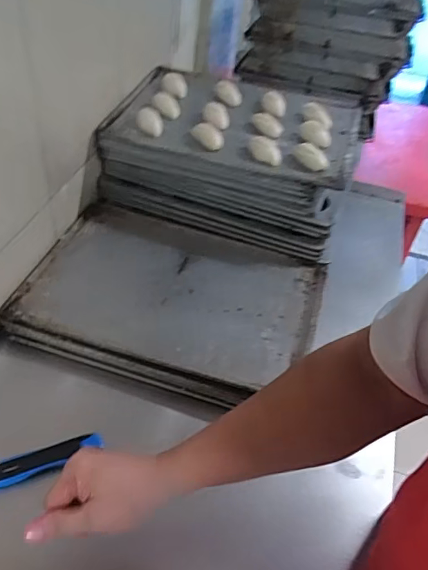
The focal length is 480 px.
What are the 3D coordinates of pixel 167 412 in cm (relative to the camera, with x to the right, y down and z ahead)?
(-6.8, 18.7, 67.8)

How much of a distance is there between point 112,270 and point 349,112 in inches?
24.36

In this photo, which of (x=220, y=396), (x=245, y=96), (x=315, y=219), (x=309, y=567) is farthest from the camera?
(x=245, y=96)

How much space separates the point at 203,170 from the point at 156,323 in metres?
0.308

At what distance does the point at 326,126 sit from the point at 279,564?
30.73 inches

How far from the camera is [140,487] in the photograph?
1.367ft

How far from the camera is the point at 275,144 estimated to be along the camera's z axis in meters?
0.941

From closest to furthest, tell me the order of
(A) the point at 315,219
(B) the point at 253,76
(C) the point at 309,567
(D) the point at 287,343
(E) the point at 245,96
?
(C) the point at 309,567, (D) the point at 287,343, (A) the point at 315,219, (E) the point at 245,96, (B) the point at 253,76

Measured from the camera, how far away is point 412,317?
37.0 centimetres

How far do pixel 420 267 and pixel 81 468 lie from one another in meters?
2.479

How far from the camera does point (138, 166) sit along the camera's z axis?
0.930 meters

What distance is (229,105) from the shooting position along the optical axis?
40.74 inches

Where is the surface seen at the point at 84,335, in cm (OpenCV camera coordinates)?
(-19.5, 7.7, 70.3)

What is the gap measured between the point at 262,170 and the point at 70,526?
0.663 metres

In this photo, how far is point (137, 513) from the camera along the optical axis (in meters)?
0.410

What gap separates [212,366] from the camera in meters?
0.681

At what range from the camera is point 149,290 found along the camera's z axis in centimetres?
81.3

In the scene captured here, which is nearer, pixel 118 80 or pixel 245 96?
pixel 245 96

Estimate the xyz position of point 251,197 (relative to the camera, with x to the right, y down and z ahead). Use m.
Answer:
(0.065, -0.154, 0.889)

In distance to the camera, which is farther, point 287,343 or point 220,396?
point 287,343

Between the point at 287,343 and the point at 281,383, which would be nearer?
the point at 281,383

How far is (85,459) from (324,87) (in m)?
1.308

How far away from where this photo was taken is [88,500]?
0.406m
